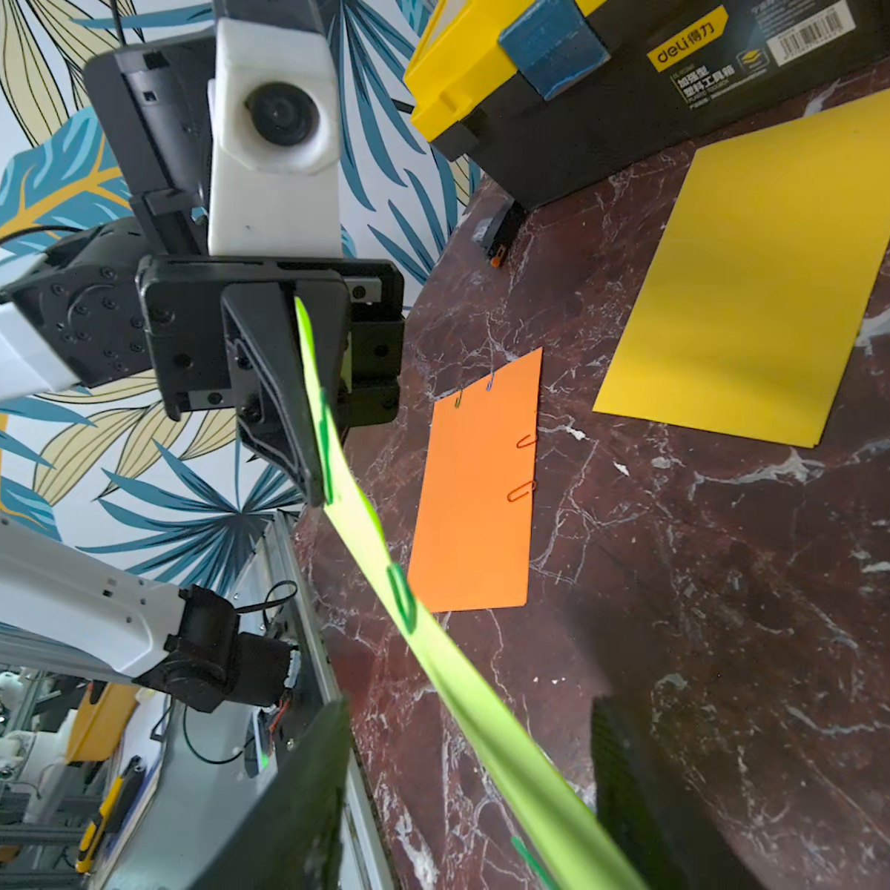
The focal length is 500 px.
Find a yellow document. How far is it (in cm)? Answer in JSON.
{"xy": [762, 286], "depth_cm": 30.3}
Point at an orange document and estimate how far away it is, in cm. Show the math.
Pixel: (476, 500)
Opposite edges: (466, 610), (480, 378)
Apparent size = √((480 - 466)² + (610 - 378)²) = 232 px
True size ≈ 20.8 cm
Distance = focal length × true size / apparent size = 500 × 20.8 / 232 = 44.8 cm
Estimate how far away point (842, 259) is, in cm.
27.2
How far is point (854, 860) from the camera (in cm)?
18.3
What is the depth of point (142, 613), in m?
0.429
